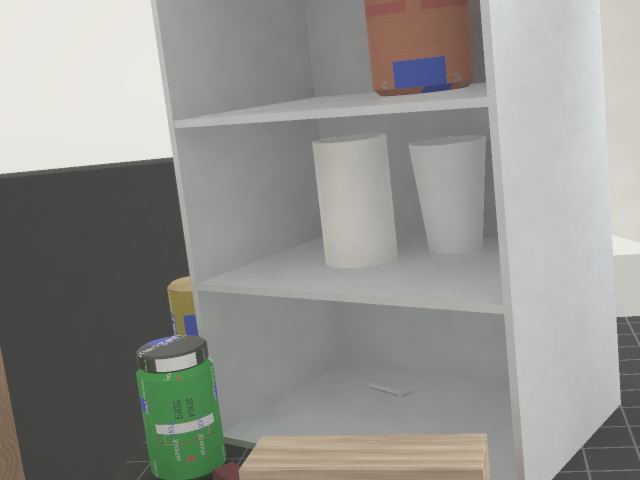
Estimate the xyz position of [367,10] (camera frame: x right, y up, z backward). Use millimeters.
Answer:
(41, 197, -791)

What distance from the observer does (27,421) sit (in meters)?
2.729

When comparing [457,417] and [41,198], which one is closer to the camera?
[457,417]

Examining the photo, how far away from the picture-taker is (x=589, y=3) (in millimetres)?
753

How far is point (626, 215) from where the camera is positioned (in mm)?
5534

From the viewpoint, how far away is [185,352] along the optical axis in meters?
0.760

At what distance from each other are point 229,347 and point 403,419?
0.575 ft

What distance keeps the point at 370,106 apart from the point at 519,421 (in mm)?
253

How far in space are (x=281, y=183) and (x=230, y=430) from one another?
24.7 cm

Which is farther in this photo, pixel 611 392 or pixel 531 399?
pixel 611 392

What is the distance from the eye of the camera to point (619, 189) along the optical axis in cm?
556.8

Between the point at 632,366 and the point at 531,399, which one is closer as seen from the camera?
the point at 531,399

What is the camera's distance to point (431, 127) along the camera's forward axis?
89.1 cm

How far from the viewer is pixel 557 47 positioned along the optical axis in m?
0.701

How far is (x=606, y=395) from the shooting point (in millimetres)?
808

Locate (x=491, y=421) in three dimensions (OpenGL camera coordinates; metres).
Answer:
(0.152, -0.161, -0.817)

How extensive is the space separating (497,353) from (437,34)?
0.324 metres
